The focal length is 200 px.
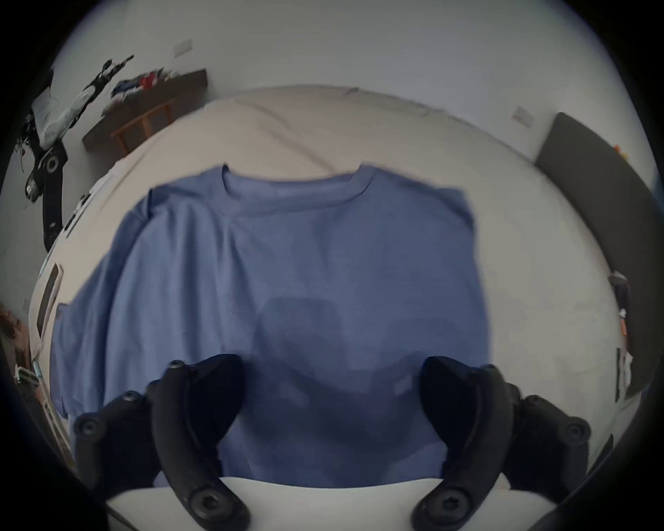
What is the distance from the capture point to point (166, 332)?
116 mm

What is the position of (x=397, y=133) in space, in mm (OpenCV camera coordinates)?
(163, -332, 402)

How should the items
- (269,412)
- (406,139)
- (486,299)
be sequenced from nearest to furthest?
(269,412)
(486,299)
(406,139)

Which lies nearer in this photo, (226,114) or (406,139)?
(406,139)

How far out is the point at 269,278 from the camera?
0.156m

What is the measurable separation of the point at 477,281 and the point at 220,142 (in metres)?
0.480

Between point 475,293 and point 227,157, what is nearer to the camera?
point 475,293

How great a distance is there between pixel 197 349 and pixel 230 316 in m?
0.039

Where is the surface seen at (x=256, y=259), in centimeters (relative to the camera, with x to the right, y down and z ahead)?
(-6.7, -0.6, 16.5)

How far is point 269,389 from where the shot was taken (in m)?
0.112

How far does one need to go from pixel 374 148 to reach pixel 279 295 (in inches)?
12.49

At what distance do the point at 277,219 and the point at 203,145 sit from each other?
0.314 meters

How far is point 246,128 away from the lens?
35.0cm

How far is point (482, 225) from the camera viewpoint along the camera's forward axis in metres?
0.226

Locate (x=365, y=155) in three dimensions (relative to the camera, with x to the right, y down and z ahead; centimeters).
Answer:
(5.5, -18.5, 29.3)

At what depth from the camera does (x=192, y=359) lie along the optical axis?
115mm

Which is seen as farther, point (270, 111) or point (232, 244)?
point (270, 111)

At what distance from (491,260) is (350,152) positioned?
0.880ft

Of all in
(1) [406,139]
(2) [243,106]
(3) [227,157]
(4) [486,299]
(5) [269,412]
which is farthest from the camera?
(2) [243,106]

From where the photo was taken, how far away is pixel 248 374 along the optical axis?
11.3 cm

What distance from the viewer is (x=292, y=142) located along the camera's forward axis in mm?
302

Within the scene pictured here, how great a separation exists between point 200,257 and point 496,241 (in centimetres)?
36.3

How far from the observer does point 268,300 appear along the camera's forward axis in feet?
0.481
